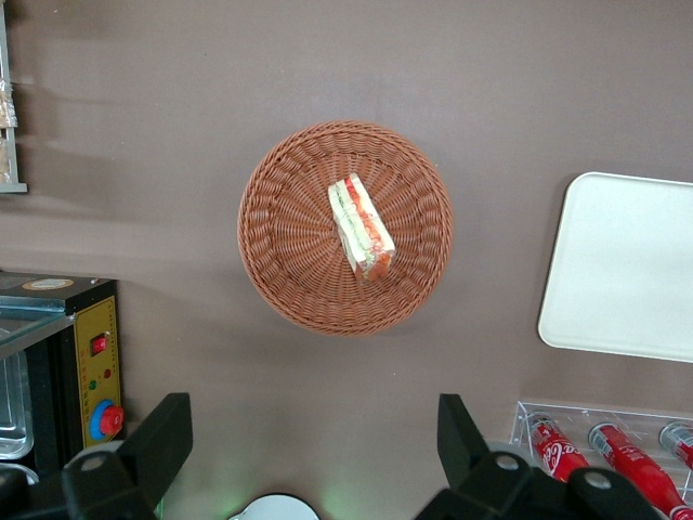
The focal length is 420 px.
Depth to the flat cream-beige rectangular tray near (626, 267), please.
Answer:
The camera is 620 mm from the flat cream-beige rectangular tray near (626, 267).
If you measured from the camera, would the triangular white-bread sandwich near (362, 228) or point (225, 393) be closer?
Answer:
That's the triangular white-bread sandwich near (362, 228).
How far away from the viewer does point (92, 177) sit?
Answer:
It's about 622 mm away.
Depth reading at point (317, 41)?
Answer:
Close to 573 mm.
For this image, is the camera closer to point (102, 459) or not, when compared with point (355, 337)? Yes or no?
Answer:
yes
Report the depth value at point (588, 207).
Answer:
The depth is 604 mm.
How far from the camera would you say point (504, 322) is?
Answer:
The depth is 646 mm.
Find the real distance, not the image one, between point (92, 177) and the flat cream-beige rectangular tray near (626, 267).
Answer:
Close to 805 mm.
